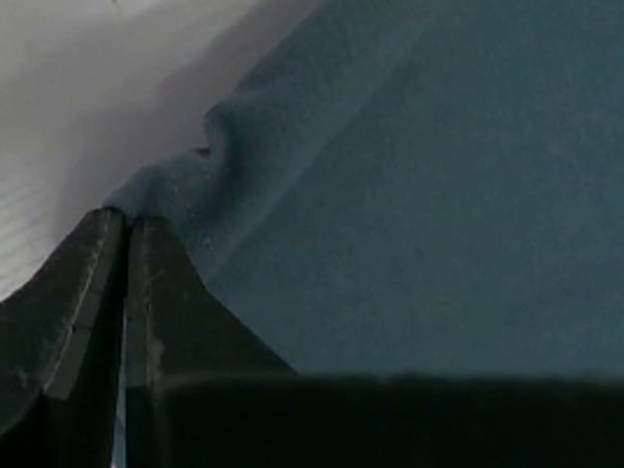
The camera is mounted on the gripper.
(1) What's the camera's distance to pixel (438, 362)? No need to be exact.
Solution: 23 cm
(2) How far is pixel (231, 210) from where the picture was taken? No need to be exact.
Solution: 20 cm
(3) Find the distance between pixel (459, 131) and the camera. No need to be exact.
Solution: 21 cm
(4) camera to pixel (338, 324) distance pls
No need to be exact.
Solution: 22 cm
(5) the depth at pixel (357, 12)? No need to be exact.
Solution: 19 cm
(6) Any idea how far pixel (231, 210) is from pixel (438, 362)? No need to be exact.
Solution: 7 cm
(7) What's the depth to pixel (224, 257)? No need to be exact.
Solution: 20 cm
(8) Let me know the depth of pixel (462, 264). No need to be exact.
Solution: 22 cm
